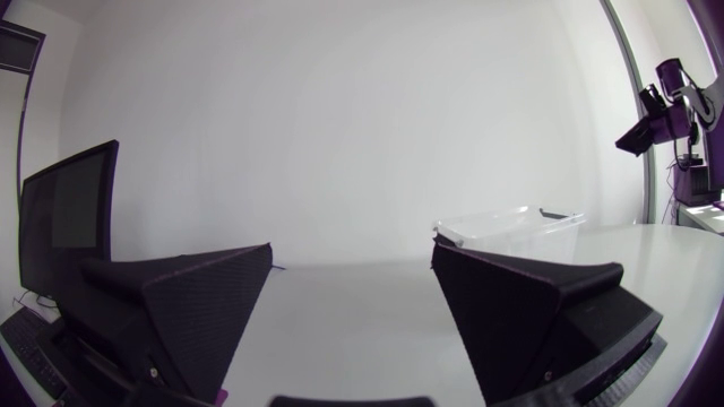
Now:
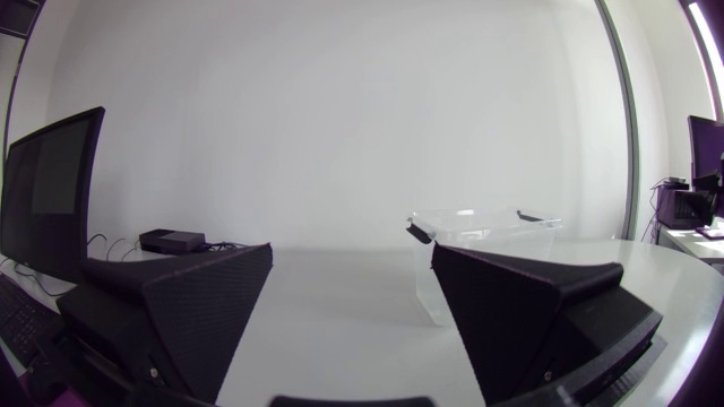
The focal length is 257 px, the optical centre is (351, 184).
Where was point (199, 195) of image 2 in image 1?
[220, 218]
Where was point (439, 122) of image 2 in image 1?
[454, 127]
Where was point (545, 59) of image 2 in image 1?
[550, 51]
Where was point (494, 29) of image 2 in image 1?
[498, 27]
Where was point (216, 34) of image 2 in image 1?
[223, 57]
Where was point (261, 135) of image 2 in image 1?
[278, 154]
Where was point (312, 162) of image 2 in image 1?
[332, 177]
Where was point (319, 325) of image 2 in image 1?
[351, 340]
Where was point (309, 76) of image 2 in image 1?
[320, 92]
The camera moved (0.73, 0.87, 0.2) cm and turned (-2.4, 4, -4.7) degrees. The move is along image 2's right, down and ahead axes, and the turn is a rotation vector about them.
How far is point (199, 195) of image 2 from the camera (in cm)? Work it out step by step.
Same point in image 1: (220, 218)
Lens distortion: too large to triangulate
Depth by eye ~ 81.7 cm
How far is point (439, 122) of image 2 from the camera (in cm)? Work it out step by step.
Same point in image 1: (454, 127)
Lens distortion: too large to triangulate
Depth by eye ~ 78.0 cm
